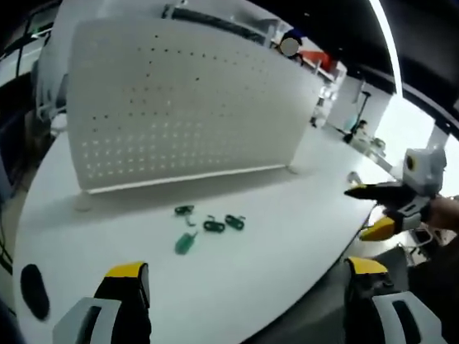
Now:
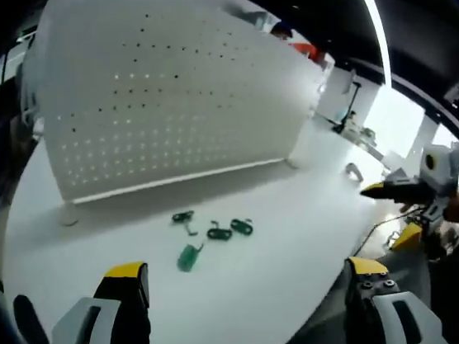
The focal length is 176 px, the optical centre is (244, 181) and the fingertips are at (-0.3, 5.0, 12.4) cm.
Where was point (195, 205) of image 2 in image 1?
[196, 201]
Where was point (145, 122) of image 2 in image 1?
[156, 127]
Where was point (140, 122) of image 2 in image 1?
[151, 127]
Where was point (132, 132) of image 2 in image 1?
[144, 135]
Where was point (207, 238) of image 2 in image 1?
[203, 229]
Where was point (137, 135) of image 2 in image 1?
[148, 138]
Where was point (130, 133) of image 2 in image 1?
[143, 136]
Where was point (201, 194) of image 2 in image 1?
[203, 192]
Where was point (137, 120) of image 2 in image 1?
[149, 125]
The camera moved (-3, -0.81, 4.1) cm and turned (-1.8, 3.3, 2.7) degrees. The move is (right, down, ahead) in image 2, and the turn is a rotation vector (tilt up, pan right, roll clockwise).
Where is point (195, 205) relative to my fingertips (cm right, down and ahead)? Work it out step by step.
In image 1: (196, 201)
Lens distortion: small
With the camera's turn undone = (196, 201) rotated by (1.8, -3.3, -2.7) degrees = (186, 198)
Parallax in x = 186 − 195 = -9 px, too small to triangulate
Depth by eye ≈ 34.5 cm
Right of the camera ≈ -9.9 cm
Down from the camera ≈ 4.9 cm
From the fingertips = (right, down, depth) − fingertips = (-9.9, 4.9, 34.5) − (-0.3, 5.0, 12.4) = (-9.6, -0.1, 22.1) cm
Is that point where the fingertips would close? no
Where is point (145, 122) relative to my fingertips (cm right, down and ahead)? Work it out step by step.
In image 1: (156, 127)
Lens distortion: too large to triangulate
Depth by eye ≈ 25.9 cm
Right of the camera ≈ -17.2 cm
Down from the camera ≈ -10.2 cm
From the fingertips = (right, down, depth) − fingertips = (-17.2, -10.2, 25.9) − (-0.3, 5.0, 12.4) = (-16.9, -15.2, 13.5) cm
Is that point where the fingertips would close? no
